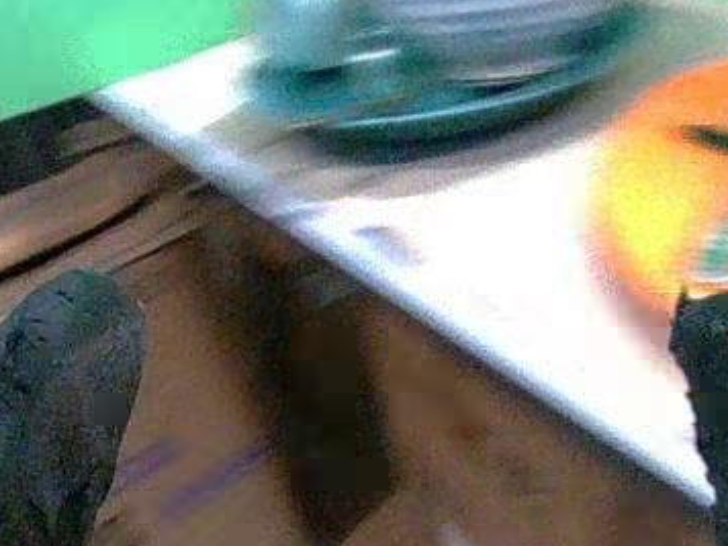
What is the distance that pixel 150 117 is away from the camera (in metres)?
0.541

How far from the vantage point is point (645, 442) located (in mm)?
204

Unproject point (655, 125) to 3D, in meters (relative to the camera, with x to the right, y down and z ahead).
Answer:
(0.116, -0.059, 0.327)

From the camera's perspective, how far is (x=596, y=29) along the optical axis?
389 mm

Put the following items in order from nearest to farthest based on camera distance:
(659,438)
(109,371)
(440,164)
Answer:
(109,371) < (659,438) < (440,164)

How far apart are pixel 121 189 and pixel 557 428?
2.367 feet

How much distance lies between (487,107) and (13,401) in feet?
0.983

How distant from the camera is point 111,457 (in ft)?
0.296

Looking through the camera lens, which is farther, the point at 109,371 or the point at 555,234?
the point at 555,234

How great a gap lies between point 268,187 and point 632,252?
0.618ft

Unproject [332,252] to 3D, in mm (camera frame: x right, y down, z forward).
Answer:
(-13, -8, 329)

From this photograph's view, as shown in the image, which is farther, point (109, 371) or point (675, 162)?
point (675, 162)

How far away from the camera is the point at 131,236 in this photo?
796 millimetres

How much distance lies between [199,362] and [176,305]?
0.066 metres

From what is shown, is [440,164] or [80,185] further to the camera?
[80,185]

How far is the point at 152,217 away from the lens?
0.807 m

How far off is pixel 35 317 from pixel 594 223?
0.744 ft

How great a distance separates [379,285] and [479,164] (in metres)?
0.086

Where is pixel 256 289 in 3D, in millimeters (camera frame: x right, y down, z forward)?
(-106, 16, 815)

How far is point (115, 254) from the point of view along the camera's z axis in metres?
0.774

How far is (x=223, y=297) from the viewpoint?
0.803 meters

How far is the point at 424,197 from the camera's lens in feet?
1.125

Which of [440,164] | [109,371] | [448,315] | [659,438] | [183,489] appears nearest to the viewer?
[109,371]
